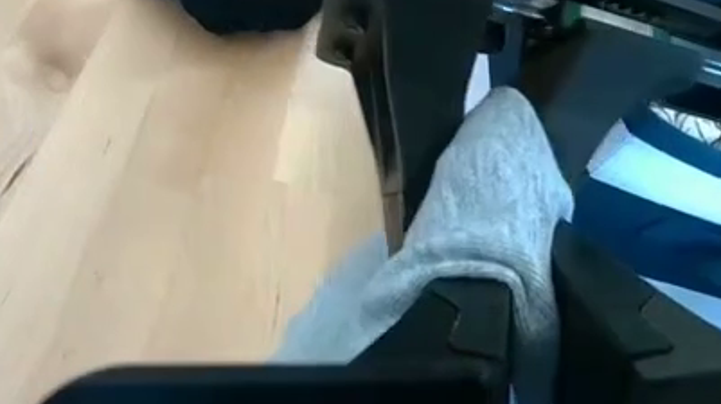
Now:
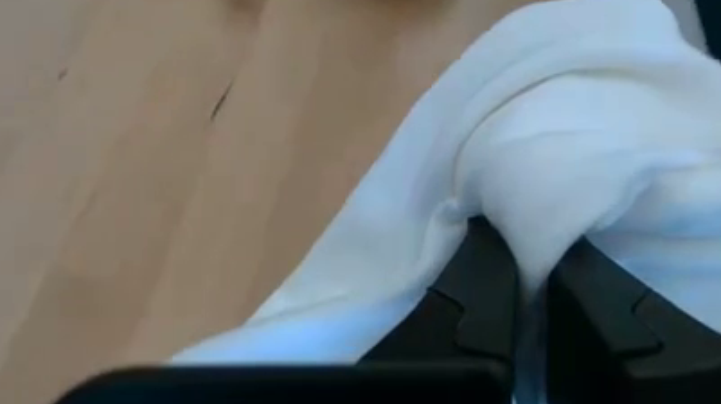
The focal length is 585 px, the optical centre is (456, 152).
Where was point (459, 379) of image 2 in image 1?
on the gripper
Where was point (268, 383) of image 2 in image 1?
on the gripper
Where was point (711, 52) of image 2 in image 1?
hidden
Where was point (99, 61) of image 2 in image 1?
out of view
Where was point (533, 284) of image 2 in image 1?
on the gripper
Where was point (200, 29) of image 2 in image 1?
[2, 90]
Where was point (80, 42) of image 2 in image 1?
out of view
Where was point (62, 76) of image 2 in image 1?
out of view
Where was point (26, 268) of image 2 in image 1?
out of view
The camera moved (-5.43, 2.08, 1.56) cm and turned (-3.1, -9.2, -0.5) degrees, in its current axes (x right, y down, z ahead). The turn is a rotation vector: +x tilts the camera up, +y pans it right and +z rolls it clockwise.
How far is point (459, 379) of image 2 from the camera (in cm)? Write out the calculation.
Same point in image 1: it moves with the camera, so can't triangulate
Estimated depth ≈ 3.4 cm
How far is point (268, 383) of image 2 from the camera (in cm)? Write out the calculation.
Same point in image 1: it moves with the camera, so can't triangulate
Estimated depth ≈ 3.3 cm
